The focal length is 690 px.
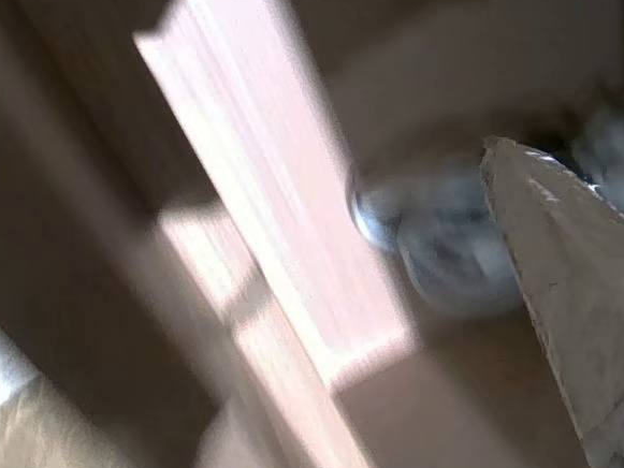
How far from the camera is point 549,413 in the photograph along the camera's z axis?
412 millimetres

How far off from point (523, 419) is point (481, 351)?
0.047 m

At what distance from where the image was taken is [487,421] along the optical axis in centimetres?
41.8

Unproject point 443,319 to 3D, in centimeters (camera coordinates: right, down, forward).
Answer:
(7.7, 5.3, 46.3)

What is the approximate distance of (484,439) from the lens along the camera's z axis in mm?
413

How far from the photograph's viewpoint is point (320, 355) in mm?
447

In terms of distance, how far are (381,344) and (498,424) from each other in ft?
0.264

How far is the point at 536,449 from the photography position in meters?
0.402

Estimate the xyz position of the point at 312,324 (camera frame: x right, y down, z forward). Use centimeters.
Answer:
(-0.3, 5.4, 43.1)

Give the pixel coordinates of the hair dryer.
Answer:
(441, 243)

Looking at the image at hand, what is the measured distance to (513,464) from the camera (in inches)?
15.74

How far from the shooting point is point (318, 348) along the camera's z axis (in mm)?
442

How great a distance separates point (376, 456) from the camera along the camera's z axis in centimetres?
42.3
